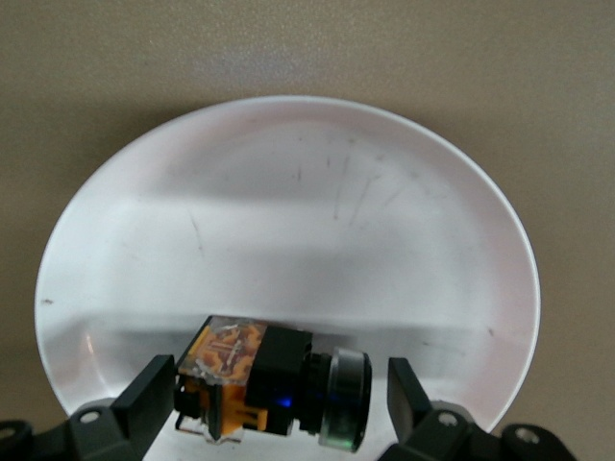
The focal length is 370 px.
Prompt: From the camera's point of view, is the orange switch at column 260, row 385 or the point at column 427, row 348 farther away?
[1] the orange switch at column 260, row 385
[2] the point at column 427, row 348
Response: [2] the point at column 427, row 348

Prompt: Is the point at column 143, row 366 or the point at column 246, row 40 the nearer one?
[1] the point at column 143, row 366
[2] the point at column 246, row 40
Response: [2] the point at column 246, row 40

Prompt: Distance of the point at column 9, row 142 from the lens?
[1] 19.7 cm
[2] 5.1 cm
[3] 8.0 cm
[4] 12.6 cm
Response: [4] 12.6 cm

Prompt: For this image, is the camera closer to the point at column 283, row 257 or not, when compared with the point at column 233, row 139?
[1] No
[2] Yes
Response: [1] No

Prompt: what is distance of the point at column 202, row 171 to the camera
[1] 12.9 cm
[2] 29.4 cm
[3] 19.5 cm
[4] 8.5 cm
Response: [1] 12.9 cm

